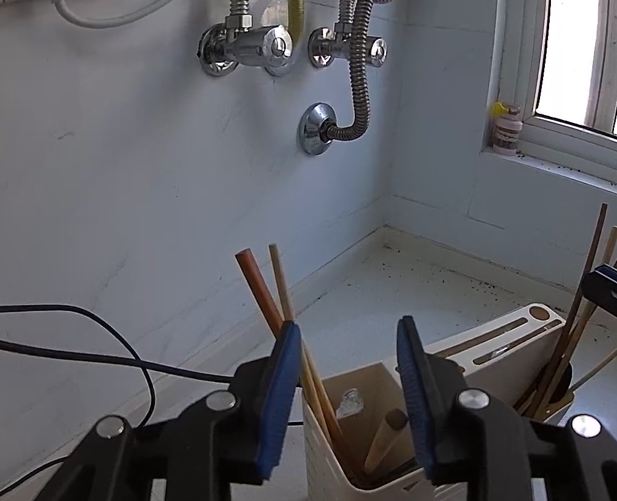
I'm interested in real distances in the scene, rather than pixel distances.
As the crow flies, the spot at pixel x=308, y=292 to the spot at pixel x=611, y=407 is 46.1 centimeters.
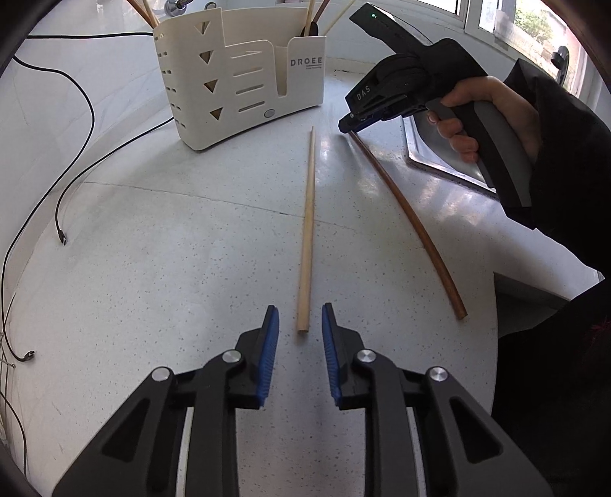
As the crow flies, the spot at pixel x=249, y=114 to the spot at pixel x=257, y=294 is 22.6 centimeters.
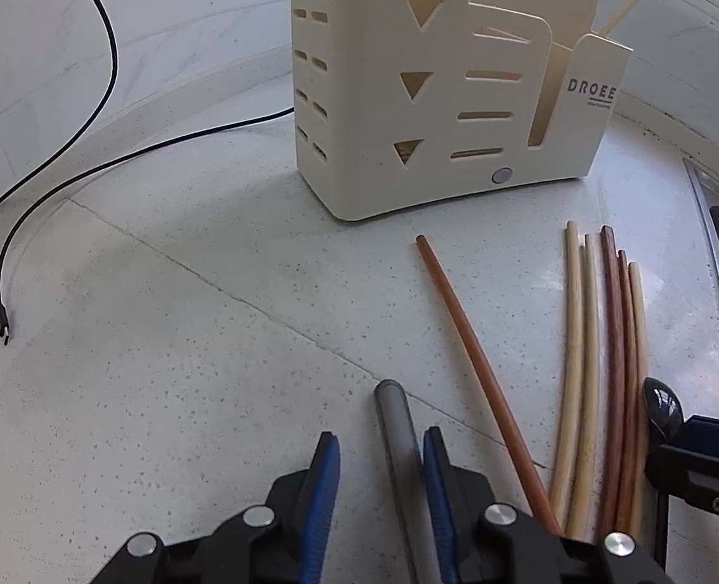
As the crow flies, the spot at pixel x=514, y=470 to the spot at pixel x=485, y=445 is 1.4 centimeters.
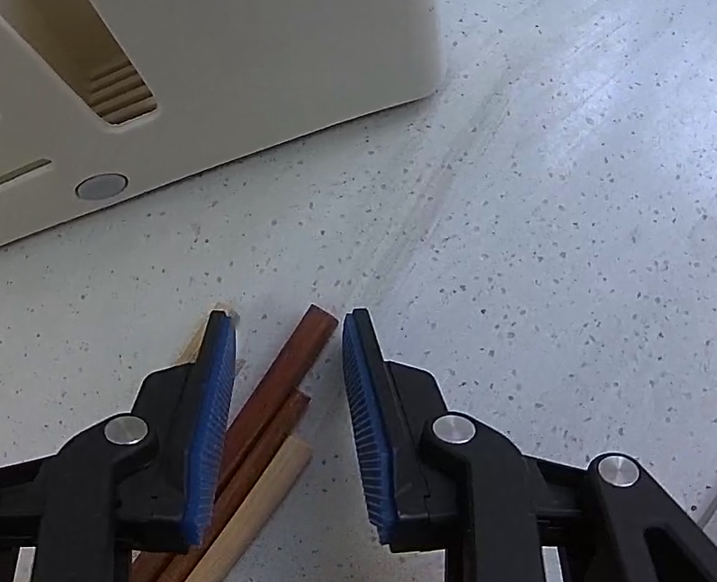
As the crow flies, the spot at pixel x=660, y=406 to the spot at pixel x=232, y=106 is 13.0 centimeters.
